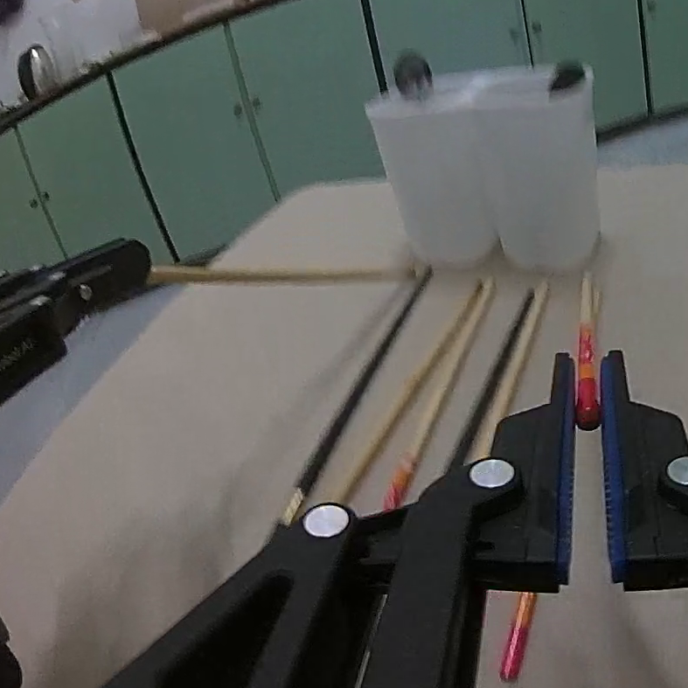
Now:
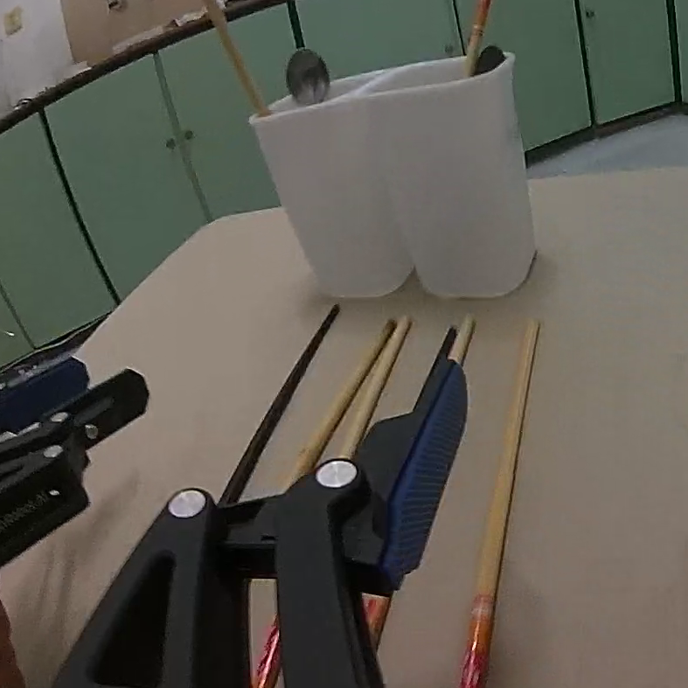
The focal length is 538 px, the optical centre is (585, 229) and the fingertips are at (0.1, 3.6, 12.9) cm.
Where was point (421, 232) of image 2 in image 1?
[508, 215]
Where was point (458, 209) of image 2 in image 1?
[542, 196]
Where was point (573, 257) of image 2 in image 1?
[633, 241]
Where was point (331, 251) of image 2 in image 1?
[429, 225]
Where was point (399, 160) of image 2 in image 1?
[495, 154]
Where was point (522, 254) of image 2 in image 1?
[589, 236]
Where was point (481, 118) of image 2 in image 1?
[565, 128]
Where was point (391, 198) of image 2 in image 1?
[484, 187]
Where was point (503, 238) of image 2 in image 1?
[576, 221]
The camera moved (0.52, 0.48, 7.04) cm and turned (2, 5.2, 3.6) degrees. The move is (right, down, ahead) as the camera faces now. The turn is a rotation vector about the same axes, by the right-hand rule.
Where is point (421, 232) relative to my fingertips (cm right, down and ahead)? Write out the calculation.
Same point in image 1: (508, 215)
Lens distortion: too large to triangulate
Depth by eye ≈ 27.6 cm
Right of the camera ≈ -8.7 cm
Down from the camera ≈ 0.2 cm
Offset = (right, down, depth) - fingertips = (-8.7, 0.2, 27.6) - (0.1, 3.6, 12.9) = (-8.8, -3.4, 14.7) cm
Between the fingers? no
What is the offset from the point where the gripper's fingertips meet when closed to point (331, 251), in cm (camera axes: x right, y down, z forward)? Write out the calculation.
Same point in image 1: (429, 225)
Lens distortion: too large to triangulate
Depth by eye ≈ 28.9 cm
Right of the camera ≈ -14.8 cm
Down from the camera ≈ 1.3 cm
Offset = (right, down, depth) - fingertips = (-14.8, 1.3, 28.9) - (0.1, 3.6, 12.9) = (-14.9, -2.3, 16.0) cm
Between the fingers? no
